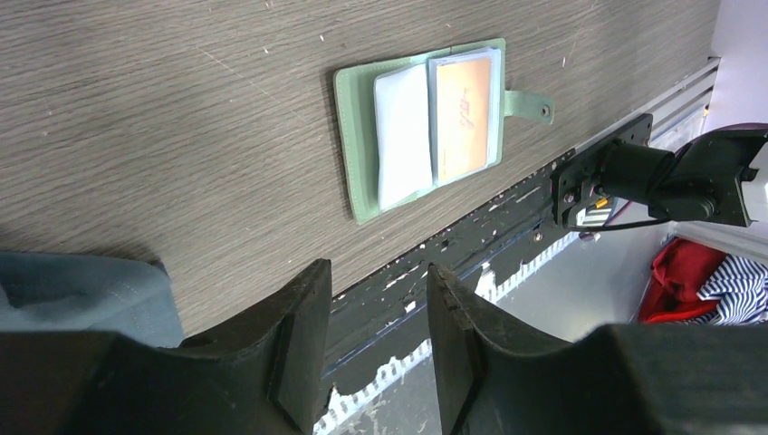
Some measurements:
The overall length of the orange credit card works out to 85 mm.
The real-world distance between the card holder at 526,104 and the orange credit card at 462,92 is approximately 78 mm.
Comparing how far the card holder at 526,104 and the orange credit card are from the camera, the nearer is the orange credit card.
